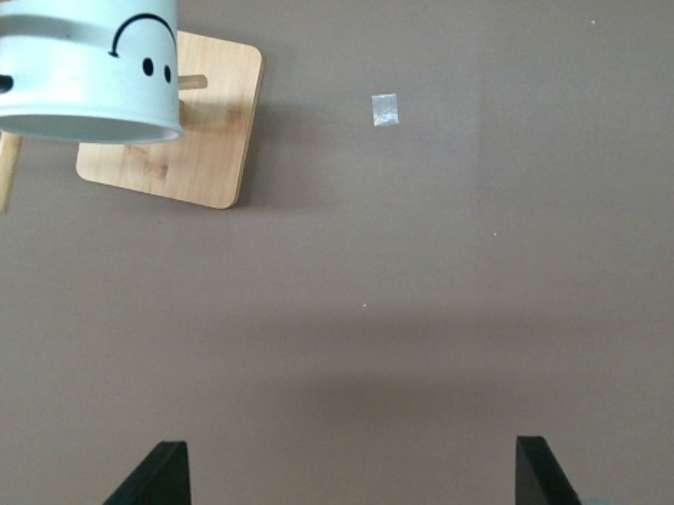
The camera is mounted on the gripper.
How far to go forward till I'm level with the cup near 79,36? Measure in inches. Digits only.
4.3
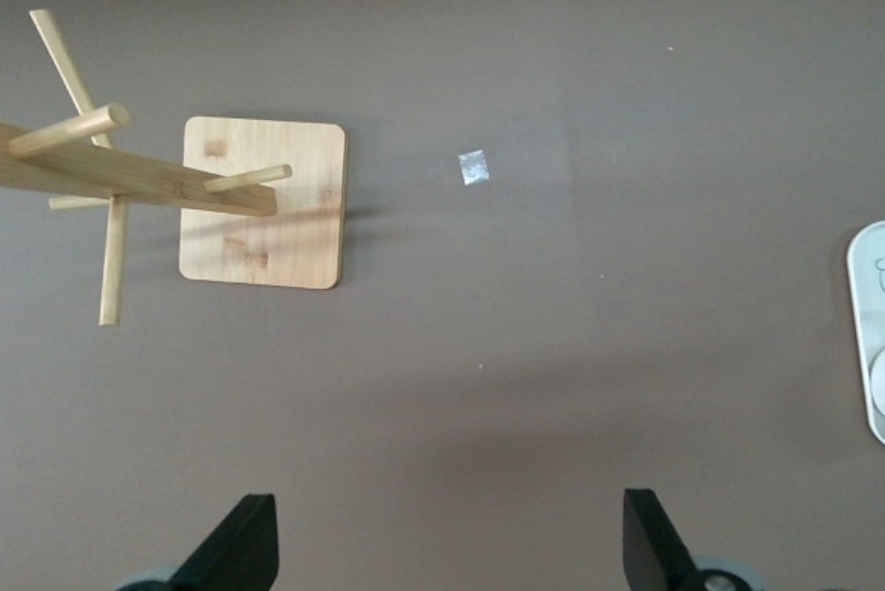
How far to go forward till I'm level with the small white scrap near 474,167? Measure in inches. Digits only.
16.5
